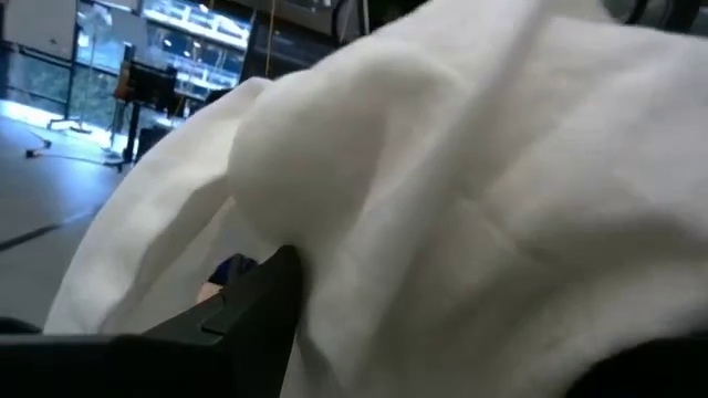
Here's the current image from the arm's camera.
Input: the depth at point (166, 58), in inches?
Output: 157.1 in from the camera.
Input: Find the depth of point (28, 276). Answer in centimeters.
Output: Somewhere near 208.6 cm.
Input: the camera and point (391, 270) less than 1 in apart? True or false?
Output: False.
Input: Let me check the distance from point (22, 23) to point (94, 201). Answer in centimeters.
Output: Roughly 218.6 cm in a straight line.
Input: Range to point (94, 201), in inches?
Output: Somewhere near 129.7 in.
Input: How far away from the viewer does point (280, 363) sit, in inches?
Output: Estimated at 3.3 in.
